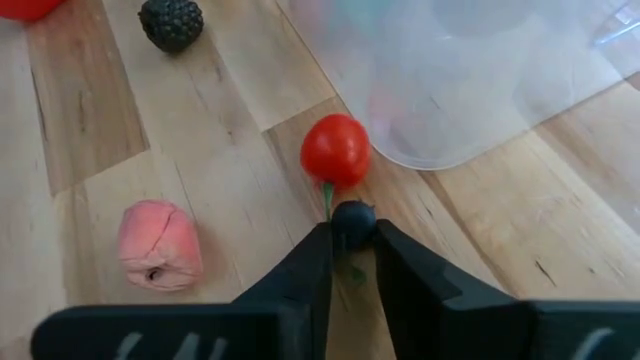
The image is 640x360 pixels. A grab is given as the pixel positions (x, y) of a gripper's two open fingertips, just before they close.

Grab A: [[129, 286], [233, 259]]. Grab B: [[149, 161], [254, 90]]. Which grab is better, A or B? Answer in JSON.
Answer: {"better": "A", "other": "misses"}

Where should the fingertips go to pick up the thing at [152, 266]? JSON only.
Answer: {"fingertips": [[120, 272], [236, 226]]}

